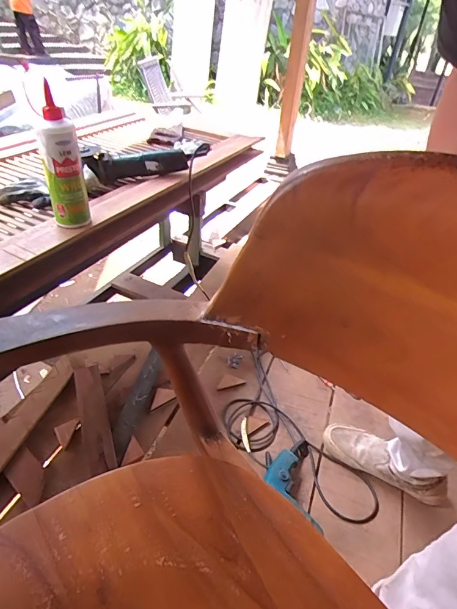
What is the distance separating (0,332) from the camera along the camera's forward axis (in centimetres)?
29.8

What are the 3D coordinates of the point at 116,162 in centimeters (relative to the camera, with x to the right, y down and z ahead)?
(-28.0, -35.5, 94.8)

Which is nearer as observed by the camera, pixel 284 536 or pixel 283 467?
pixel 284 536

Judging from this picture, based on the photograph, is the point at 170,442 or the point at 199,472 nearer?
the point at 199,472

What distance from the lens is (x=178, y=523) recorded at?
1.288 ft

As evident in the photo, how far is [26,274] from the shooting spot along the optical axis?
2.136ft

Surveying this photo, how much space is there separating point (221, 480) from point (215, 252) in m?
1.390

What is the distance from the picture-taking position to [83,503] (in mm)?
391

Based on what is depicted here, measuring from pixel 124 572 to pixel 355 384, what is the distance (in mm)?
278

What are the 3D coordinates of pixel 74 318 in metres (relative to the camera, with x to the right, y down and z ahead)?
(-0.131, 0.012, 0.323)

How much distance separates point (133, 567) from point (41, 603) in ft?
0.260

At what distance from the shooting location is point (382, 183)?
0.811 ft

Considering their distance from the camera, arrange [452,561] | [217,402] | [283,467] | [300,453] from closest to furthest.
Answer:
[452,561] < [283,467] < [300,453] < [217,402]

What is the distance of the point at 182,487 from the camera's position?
0.418 meters

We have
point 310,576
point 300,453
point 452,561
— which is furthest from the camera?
point 300,453

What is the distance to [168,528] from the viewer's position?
15.28 inches

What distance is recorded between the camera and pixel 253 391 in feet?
3.530

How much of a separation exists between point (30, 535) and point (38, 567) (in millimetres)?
30

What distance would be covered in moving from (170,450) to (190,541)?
0.643 m

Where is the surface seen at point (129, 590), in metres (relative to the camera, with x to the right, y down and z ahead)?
(-0.090, 0.262, 0.347)

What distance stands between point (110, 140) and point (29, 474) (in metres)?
1.114

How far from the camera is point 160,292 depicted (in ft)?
4.936

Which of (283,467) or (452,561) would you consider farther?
(283,467)
